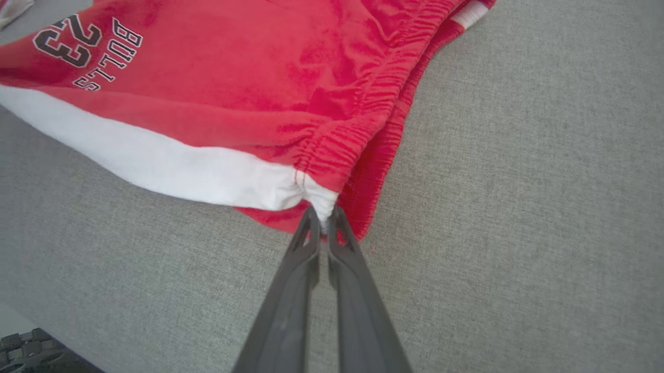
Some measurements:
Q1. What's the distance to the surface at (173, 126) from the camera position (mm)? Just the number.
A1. 133

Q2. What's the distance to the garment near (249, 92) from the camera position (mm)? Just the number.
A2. 145

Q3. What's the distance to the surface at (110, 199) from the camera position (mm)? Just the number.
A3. 150

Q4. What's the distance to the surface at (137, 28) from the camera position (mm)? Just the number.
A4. 176

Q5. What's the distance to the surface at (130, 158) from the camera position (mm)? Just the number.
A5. 133

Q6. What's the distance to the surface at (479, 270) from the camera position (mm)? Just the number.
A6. 117

